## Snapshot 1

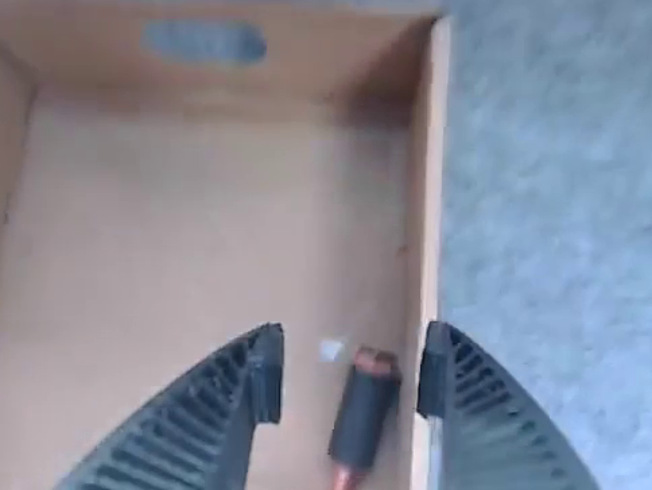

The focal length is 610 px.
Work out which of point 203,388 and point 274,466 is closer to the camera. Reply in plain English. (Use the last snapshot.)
That's point 203,388.
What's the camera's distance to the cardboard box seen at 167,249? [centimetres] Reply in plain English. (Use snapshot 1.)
The depth is 27cm.
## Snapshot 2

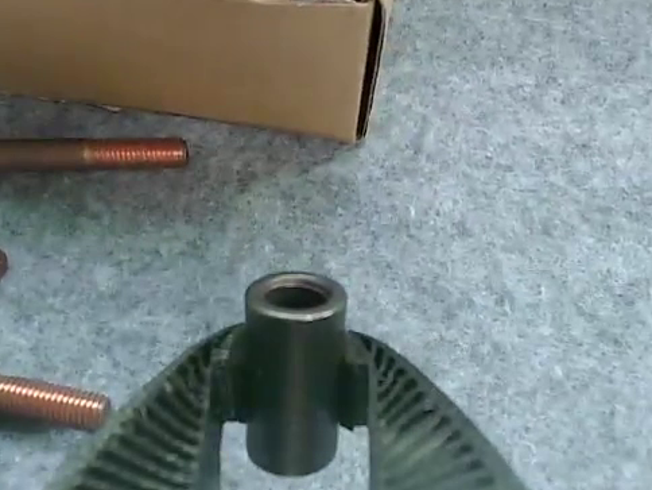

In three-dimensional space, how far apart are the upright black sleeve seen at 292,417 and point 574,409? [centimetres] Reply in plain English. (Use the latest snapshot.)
My estimate is 9cm.
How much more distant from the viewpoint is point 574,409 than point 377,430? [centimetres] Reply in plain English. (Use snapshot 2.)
Close to 7cm.
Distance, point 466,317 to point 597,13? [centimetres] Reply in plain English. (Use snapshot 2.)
Close to 12cm.
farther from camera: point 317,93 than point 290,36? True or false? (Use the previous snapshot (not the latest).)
true
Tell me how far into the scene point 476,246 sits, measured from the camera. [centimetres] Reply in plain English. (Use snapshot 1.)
About 26cm from the camera.
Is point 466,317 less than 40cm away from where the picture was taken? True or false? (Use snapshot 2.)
true
